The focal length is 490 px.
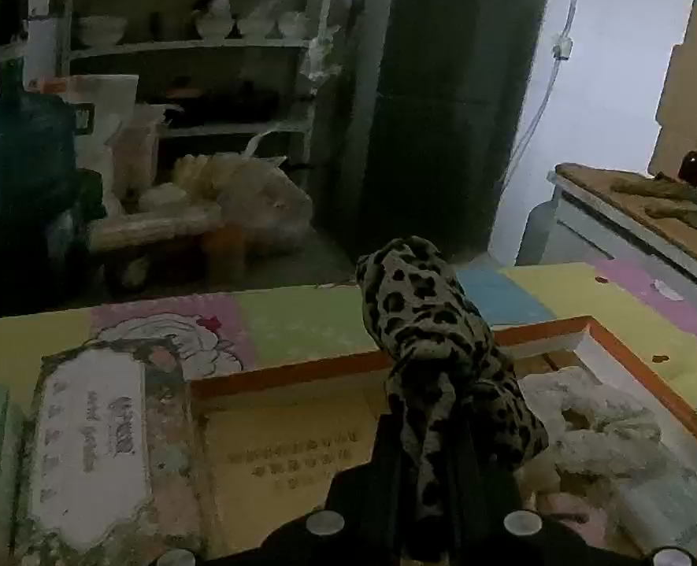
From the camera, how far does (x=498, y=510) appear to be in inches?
3.07

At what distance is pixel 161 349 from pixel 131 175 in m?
1.154

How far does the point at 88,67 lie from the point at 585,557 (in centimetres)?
201.4

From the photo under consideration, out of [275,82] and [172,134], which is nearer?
[172,134]

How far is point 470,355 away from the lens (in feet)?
0.392

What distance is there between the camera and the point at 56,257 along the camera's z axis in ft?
2.599

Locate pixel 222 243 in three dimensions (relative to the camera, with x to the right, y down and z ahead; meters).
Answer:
(-0.248, -0.077, 0.925)

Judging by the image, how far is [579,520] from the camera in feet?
0.650

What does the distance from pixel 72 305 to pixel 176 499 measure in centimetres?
83.0

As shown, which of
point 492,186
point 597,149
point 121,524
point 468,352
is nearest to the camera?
point 468,352

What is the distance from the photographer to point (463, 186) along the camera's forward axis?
2.072 meters

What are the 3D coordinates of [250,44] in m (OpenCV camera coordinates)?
(-0.393, -0.880, 1.622)

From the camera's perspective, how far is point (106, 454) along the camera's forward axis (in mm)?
176

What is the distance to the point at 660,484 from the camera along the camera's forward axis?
20.7 centimetres

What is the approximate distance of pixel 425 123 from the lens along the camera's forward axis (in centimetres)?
183.7

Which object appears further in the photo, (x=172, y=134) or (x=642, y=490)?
(x=172, y=134)

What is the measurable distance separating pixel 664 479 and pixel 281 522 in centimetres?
20.8
